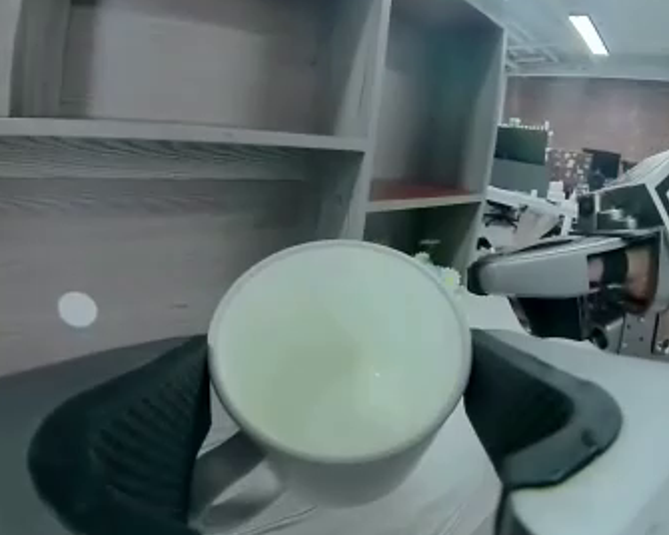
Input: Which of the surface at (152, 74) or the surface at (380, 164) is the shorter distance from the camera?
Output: the surface at (152, 74)
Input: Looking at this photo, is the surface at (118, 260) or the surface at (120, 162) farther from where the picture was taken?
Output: the surface at (118, 260)
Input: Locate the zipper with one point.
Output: not in this picture
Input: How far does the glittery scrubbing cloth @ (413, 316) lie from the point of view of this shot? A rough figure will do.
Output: glittery scrubbing cloth not found
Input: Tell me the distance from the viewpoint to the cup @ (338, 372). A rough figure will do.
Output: about 90 mm
